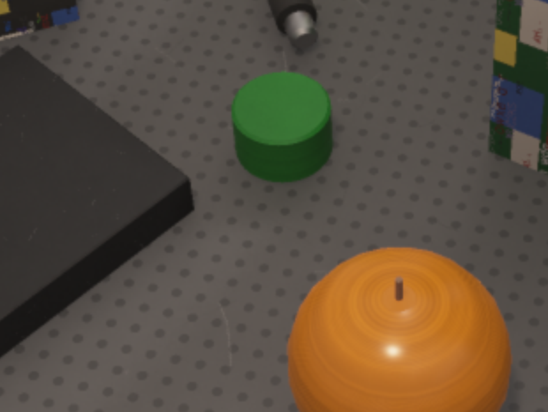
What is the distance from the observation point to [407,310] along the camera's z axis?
0.539 meters

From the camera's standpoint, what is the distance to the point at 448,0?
73.2cm

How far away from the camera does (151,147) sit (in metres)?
0.687

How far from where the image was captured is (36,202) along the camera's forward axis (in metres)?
0.643
